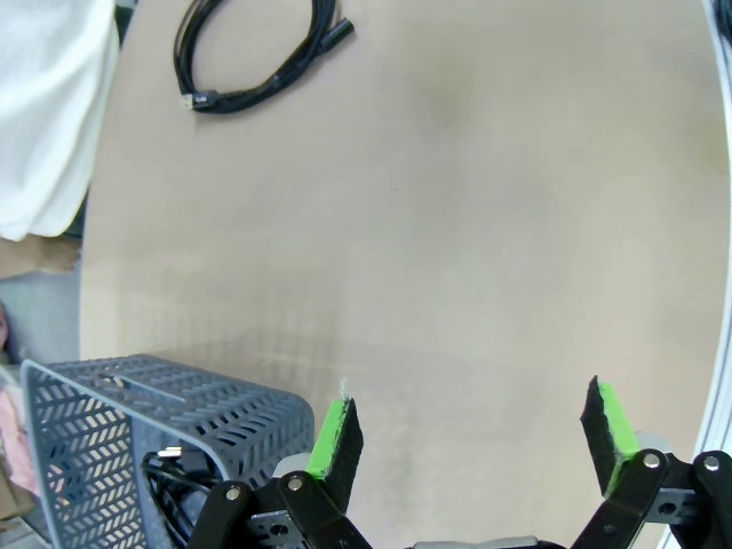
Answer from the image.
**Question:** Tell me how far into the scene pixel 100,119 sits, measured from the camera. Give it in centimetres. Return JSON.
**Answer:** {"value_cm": 37.3}

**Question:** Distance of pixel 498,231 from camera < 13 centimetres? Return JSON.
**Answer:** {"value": false}

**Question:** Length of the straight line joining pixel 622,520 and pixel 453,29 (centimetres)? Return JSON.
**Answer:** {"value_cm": 31.7}

